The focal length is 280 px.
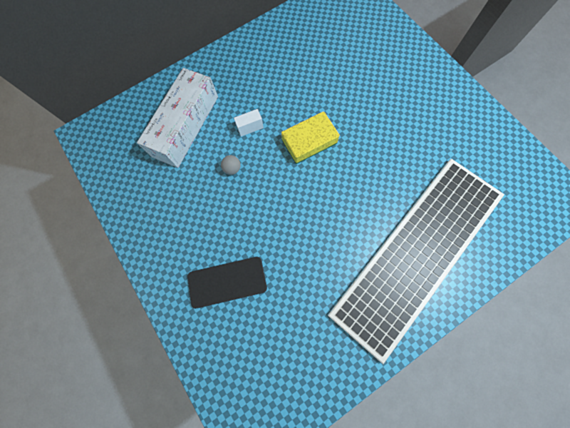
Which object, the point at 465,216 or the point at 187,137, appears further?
the point at 187,137

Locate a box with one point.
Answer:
(179, 118)

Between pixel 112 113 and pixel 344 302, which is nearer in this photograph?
pixel 344 302

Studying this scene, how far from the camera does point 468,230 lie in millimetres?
581

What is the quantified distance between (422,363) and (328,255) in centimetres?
108.4

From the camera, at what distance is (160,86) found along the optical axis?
0.719m

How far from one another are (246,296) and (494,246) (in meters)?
0.520

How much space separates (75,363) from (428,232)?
166.1cm

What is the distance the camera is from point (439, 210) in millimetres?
598

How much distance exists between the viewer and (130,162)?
2.186ft

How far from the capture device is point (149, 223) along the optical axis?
626mm

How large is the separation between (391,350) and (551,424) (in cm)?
136.0

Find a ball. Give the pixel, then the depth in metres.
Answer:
(230, 165), 0.612 metres

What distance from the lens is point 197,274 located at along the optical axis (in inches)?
23.04

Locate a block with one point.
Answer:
(249, 122)

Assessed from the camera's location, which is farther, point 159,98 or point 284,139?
point 159,98

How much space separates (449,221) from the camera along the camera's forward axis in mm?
588

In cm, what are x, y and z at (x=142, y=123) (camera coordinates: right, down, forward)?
(-34.6, -22.1, 69.3)

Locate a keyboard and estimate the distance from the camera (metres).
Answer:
(415, 260), 0.573 metres

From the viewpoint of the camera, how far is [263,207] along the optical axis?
627mm

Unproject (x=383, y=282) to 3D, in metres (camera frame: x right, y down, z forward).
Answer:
(0.194, 0.135, 0.560)
